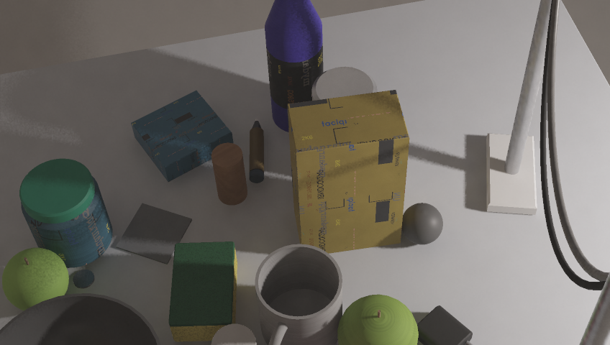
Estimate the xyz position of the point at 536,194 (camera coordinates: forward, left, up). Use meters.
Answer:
(1.011, -0.244, -0.023)

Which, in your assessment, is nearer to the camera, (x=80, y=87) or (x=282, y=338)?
(x=282, y=338)

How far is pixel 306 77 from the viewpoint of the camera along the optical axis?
101.9cm

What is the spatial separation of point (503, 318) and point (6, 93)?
0.630 m

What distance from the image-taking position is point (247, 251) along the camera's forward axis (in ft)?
3.259

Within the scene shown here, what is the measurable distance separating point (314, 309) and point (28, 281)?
27.7cm

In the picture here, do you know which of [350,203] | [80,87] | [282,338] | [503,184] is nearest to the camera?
[282,338]

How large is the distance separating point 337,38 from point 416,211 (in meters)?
0.304

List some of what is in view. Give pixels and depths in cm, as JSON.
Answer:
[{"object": "ball", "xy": [421, 223], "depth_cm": 96.1}, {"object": "cylinder", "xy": [229, 173], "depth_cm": 98.6}]

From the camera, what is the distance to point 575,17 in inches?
98.10

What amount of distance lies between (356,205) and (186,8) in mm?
1734

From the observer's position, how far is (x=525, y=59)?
1149mm

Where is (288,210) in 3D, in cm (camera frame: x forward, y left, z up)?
(102.3, 1.7, -4.1)

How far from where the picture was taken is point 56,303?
89.7 cm

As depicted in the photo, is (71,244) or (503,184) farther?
(503,184)

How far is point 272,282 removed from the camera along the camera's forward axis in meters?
0.929

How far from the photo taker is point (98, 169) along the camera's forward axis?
3.497 feet

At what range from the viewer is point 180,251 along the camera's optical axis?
0.952 metres
